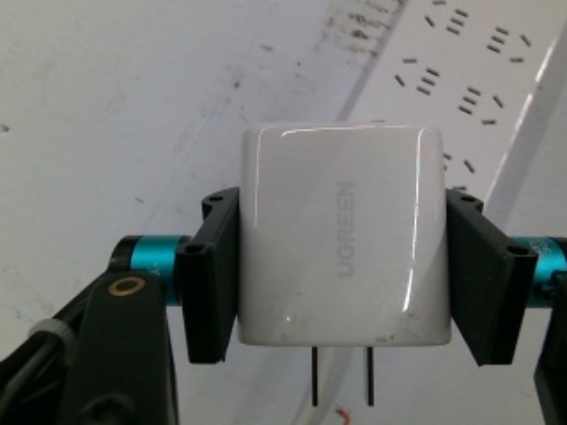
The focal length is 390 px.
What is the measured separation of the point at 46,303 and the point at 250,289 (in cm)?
19.1

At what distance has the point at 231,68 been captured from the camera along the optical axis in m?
0.250

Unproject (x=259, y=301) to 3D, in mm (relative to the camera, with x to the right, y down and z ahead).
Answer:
(-6, 21, 92)

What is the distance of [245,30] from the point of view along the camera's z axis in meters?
0.255

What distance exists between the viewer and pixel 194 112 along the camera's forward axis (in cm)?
24.6

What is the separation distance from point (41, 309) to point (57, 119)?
11.7 cm

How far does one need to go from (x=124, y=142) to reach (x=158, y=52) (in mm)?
65

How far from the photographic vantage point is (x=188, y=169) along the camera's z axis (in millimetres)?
239

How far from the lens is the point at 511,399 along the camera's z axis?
0.672 feet

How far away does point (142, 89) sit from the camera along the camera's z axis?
0.825ft

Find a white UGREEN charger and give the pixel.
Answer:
(341,234)

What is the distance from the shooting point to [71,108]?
0.252 meters

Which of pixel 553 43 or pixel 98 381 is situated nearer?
pixel 98 381

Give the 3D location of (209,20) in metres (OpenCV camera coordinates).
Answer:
(-0.049, -0.128, 0.258)

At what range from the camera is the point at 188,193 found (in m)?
0.236

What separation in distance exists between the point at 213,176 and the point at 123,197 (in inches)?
2.22

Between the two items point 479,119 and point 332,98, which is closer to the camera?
point 479,119

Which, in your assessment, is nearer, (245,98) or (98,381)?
(98,381)
